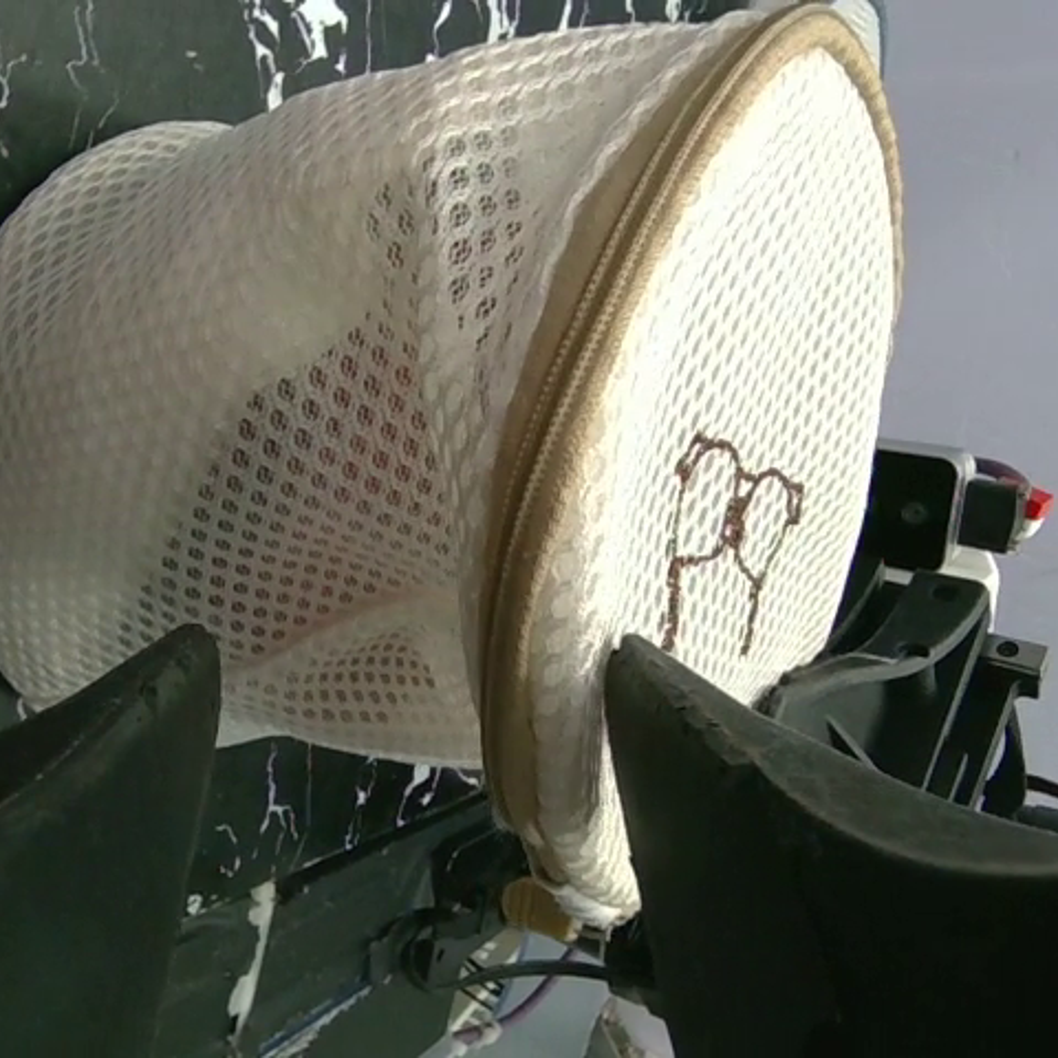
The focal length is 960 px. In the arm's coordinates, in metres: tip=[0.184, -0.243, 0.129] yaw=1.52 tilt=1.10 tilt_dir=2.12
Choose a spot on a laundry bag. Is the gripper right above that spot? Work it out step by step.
Laundry bag: at (417, 358)
Where the gripper would land: (407, 651)
Error right in the picture ~ -0.005 m
Error up in the picture ~ 0.047 m
Picture right, in the arm's axes = (cos(yaw), sin(yaw)) = (cos(1.52), sin(1.52)) = (0.051, 0.999)
Picture up, in the arm's axes = (-sin(yaw), cos(yaw)) = (-0.999, 0.051)
Move = error right * picture right + error up * picture up = -0.005 * (0.051, 0.999) + 0.047 * (-0.999, 0.051) = (-0.047, -0.003) m
New position = tip + move = (0.184, -0.243) + (-0.047, -0.003) = (0.137, -0.246) m
Distance to move = sqrt((-0.047)**2 + (-0.003)**2) = 0.047 m
Lined up (within 0.02 m)? 0.047 >= 0.02, so no
